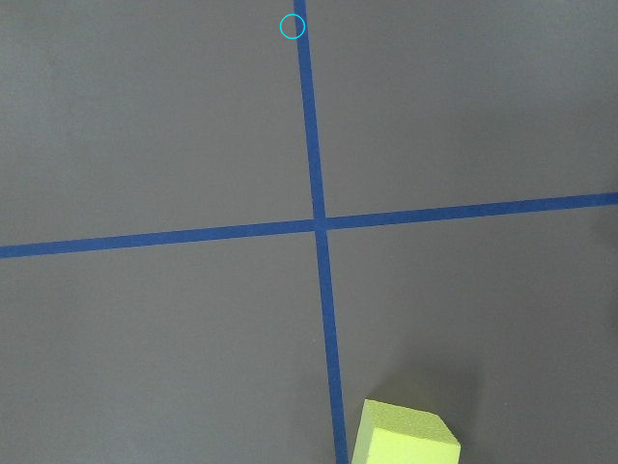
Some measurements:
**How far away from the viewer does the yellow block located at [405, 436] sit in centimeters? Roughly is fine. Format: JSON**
{"answer_cm": 30}

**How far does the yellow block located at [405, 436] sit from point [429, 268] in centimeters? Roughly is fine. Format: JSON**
{"answer_cm": 13}

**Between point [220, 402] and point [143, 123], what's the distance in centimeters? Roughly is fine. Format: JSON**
{"answer_cm": 25}

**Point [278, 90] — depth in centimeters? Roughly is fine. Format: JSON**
{"answer_cm": 39}

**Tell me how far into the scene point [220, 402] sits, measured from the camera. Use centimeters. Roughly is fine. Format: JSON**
{"answer_cm": 38}

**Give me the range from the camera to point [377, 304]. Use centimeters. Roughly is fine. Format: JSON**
{"answer_cm": 38}

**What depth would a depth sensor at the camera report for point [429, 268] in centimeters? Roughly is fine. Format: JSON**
{"answer_cm": 38}

